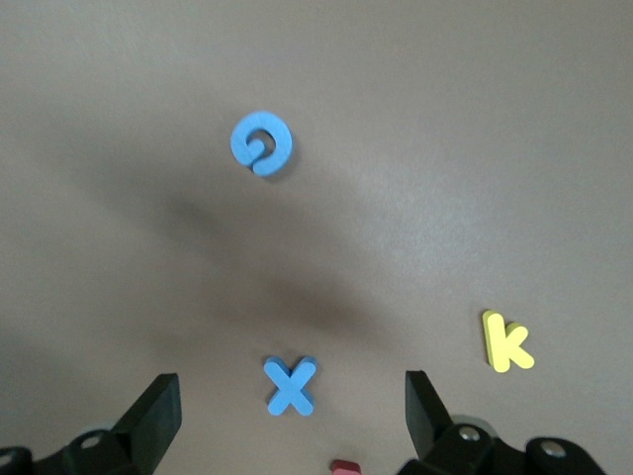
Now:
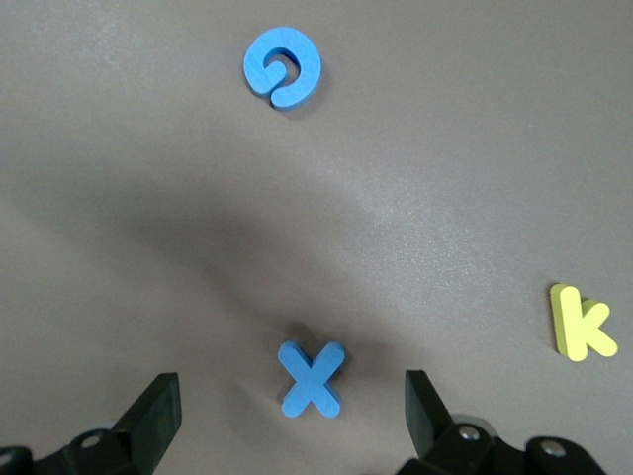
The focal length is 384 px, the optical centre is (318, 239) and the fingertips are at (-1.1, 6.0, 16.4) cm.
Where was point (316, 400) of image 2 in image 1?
[294, 402]
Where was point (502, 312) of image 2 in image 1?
[444, 332]
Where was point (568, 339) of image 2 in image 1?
[494, 355]
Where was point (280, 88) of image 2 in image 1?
[259, 160]
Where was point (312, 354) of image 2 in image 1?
[291, 366]
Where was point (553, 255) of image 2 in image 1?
[482, 288]
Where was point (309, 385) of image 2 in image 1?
[288, 391]
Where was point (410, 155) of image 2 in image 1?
[365, 210]
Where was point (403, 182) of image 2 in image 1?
[359, 230]
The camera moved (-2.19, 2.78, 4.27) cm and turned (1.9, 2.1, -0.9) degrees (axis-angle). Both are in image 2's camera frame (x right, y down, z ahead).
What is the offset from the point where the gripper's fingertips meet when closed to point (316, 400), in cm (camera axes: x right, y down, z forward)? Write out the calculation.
In image 1: (294, 402)
Lens distortion: small
Corrected for the turn = (294, 402) rotated by (-1.9, -2.1, 0.9) degrees = (277, 417)
Parallax in x = 277 - 316 = -39 px
Pixels from centre = 277 - 318 = -41 px
Depth = (focal length × move right - pixels from centre × move ahead) / parallax = (384 × (-2.19) - (-41) × 4.27) / (-39) = (-840.96 - (-175.07)) / (-39) = -665.89 / (-39) = 17.1 cm
Right of the camera = (x - centre x) × depth / focal length = (316 - 318) × 17.1 / 384 = -0.1 cm
Down from the camera = (y - centre y) × depth / focal length = (400 - 239) × 17.1 / 384 = 7.2 cm
Offset = (right, down, depth) - fingertips = (-0.1, 7.2, 17.1) - (-1.1, 6.0, 16.4) = (1.0, 1.2, 0.7) cm
Between the fingers? maybe
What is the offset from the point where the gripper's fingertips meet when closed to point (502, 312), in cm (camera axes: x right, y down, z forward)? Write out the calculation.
In image 1: (444, 332)
Lens distortion: small
Corrected for the turn = (444, 332) rotated by (-1.9, -2.1, 0.9) degrees = (428, 346)
Parallax in x = 428 - 502 = -74 px
Pixels from centre = 428 - 318 = 110 px
Depth = (focal length × move right - pixels from centre × move ahead) / parallax = (384 × (-2.19) - 110 × 4.27) / (-74) = (-840.96 - 469.7) / (-74) = -1310.66 / (-74) = 17.7 cm
Right of the camera = (x - centre x) × depth / focal length = (502 - 318) × 17.7 / 384 = 8.5 cm
Down from the camera = (y - centre y) × depth / focal length = (312 - 239) × 17.7 / 384 = 3.4 cm
Offset = (right, down, depth) - fingertips = (8.5, 3.4, 17.7) - (-1.1, 6.0, 16.4) = (9.6, -2.6, 1.3) cm
Between the fingers? no
